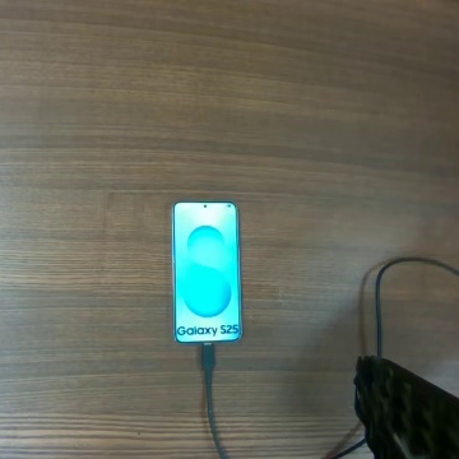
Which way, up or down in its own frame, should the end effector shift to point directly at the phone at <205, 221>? down
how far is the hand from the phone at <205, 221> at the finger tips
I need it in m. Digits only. 0.346
